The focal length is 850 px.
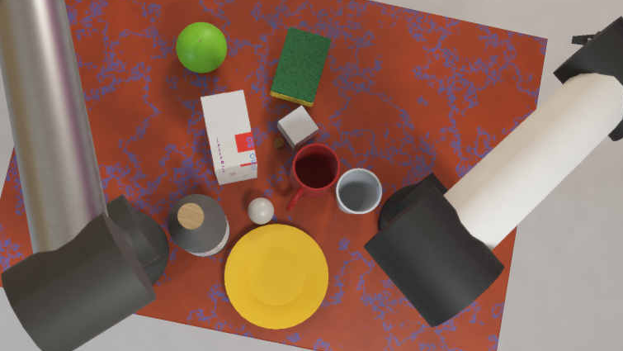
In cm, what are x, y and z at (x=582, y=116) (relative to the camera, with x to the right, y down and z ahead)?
(28.7, -6.2, 89.8)

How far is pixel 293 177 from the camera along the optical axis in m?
1.234

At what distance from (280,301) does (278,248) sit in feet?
0.261

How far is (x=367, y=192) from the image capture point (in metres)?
1.285

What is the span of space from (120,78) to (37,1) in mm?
491

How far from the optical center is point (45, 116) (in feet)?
2.593

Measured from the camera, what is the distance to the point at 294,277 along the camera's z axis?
1290 mm

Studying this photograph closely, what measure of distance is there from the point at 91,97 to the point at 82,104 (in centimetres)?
50.2

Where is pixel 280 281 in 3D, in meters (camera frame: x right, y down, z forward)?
(-0.046, 0.160, 1.288)

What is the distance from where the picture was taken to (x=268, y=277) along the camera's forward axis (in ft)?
4.225

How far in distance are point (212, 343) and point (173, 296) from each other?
736 mm

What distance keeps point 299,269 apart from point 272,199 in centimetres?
11.5

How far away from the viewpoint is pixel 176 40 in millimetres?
1330

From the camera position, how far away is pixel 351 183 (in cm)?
130.2

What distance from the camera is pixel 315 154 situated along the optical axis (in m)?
1.297

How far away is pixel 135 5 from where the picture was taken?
1.333 meters

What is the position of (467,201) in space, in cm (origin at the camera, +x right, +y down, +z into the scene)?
(15.6, 2.6, 84.7)

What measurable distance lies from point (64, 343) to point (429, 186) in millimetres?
592
